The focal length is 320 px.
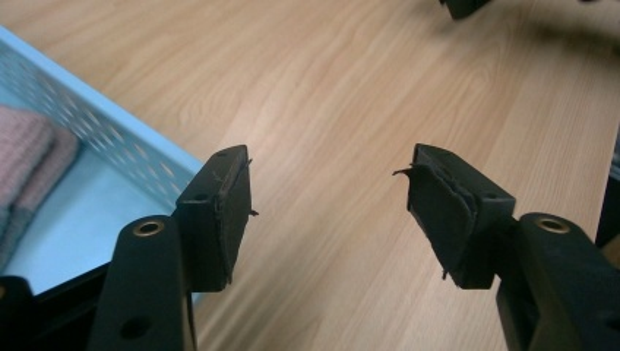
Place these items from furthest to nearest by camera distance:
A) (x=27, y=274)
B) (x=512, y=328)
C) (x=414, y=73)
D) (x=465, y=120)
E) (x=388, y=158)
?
(x=414, y=73)
(x=465, y=120)
(x=388, y=158)
(x=27, y=274)
(x=512, y=328)

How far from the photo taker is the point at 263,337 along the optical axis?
164 mm

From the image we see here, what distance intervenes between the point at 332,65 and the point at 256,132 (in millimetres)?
95

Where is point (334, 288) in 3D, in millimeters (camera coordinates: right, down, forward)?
(14, 64, 179)

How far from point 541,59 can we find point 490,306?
248mm

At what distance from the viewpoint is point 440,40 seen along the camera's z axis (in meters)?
0.300

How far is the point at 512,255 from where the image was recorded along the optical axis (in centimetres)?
7.1

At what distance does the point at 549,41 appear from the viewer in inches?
12.35

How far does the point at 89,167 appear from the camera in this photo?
200 millimetres

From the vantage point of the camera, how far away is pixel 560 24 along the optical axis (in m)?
0.331

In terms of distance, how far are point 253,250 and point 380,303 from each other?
78 millimetres

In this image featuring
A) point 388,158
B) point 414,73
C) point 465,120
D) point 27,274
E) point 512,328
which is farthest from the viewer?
point 414,73

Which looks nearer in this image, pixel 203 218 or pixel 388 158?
pixel 203 218

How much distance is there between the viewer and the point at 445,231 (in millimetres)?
86

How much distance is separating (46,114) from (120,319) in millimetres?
212

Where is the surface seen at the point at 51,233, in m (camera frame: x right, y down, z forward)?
(-0.147, 0.033, 0.179)

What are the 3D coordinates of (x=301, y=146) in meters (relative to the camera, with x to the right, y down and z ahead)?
(-0.006, -0.020, 0.224)

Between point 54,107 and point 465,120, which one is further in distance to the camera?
point 465,120

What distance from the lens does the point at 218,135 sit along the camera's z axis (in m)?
0.224

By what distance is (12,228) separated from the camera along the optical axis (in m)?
0.175

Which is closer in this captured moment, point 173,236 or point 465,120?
point 173,236

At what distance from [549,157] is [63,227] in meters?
0.333

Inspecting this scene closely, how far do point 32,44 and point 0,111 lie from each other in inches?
4.21
